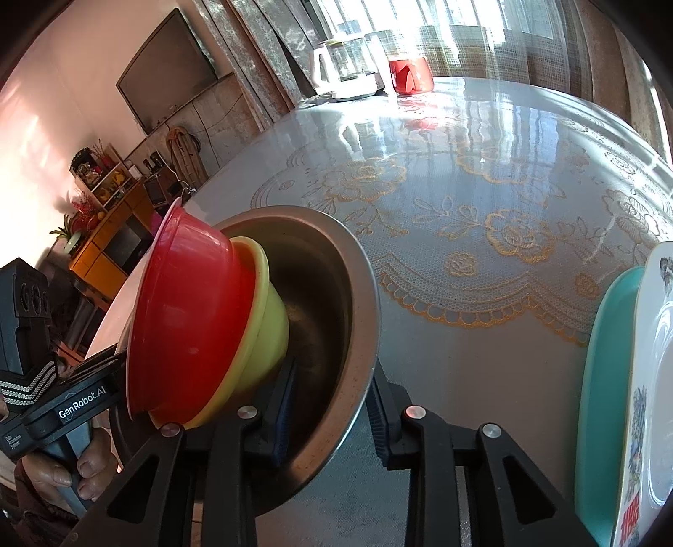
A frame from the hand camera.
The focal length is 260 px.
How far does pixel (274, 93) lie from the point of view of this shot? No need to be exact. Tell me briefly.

The range from the camera to pixel (274, 93) is 90 centimetres.

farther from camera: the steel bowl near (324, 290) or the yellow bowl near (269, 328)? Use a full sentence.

Of the steel bowl near (324, 290) and the yellow bowl near (269, 328), the one with the larger depth is the steel bowl.

